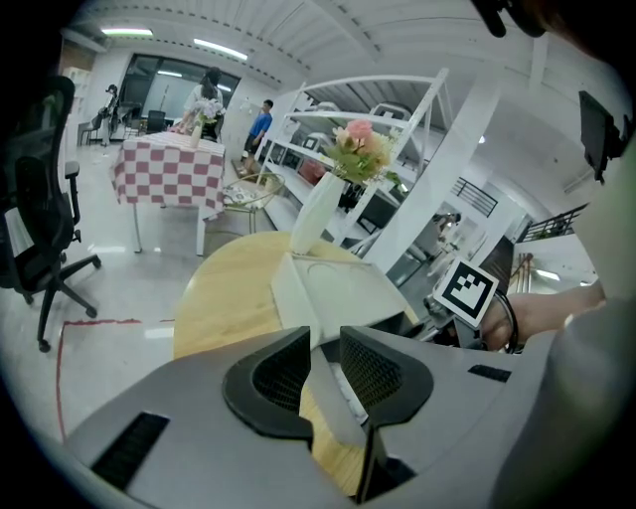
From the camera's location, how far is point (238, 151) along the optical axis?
3.683m

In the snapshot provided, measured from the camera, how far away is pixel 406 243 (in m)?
1.236

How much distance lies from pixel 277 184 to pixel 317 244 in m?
2.306

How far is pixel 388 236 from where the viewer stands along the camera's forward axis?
1.248 m

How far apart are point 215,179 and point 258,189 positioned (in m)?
1.921

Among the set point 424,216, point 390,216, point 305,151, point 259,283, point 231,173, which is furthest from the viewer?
point 231,173

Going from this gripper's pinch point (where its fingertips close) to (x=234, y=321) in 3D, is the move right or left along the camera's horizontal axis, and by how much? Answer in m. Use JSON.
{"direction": "left", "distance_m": 0.137}

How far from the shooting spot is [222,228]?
1386 millimetres

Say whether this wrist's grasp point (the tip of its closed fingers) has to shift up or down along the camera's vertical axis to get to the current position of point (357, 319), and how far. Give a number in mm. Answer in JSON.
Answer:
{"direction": "down", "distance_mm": 43}

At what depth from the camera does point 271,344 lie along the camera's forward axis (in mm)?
77

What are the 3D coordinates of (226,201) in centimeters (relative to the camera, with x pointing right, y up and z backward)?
(-62.4, 34.1, -85.7)

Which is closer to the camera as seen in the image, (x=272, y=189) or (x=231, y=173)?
(x=272, y=189)

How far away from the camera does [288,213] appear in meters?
2.107

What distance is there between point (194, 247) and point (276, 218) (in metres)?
1.009

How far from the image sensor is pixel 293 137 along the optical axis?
14.814 ft

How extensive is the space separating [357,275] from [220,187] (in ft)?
3.037

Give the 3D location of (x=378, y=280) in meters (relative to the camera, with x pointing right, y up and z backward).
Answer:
(0.127, -0.062, -0.327)

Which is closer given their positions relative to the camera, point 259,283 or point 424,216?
point 259,283

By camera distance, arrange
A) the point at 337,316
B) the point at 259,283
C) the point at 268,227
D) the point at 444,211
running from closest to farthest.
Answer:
the point at 337,316, the point at 259,283, the point at 268,227, the point at 444,211

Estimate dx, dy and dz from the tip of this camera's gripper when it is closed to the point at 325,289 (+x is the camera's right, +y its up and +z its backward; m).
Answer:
(-0.003, -0.001, -0.113)

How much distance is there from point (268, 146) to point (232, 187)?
4332 mm

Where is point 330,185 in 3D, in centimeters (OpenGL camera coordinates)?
(1.8, 14.3, -30.0)

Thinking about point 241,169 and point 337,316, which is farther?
point 241,169

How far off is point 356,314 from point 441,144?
1.468 m

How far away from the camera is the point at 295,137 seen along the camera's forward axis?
4511mm

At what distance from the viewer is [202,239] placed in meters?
0.916

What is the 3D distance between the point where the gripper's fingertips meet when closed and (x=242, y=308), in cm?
17.1
